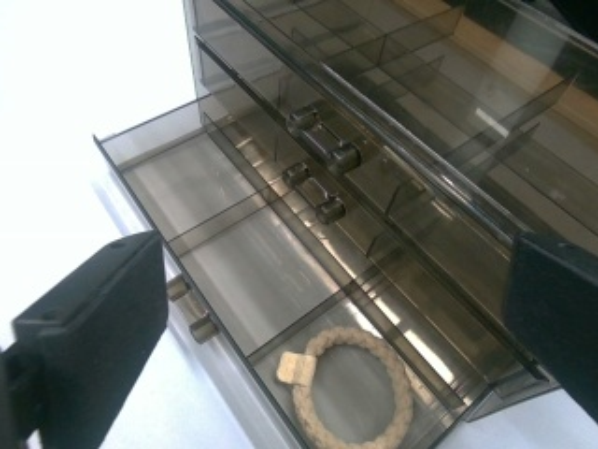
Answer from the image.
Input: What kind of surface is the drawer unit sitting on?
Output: It's on a plain white surface.
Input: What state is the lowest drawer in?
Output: The lowest drawer is pulled open.
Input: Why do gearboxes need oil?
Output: Oil lubricates the gear teeth and bearings, cutting friction and wear and carrying heat away.
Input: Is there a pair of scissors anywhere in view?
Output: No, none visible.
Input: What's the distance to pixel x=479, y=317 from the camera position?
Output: Around 146 millimeters.
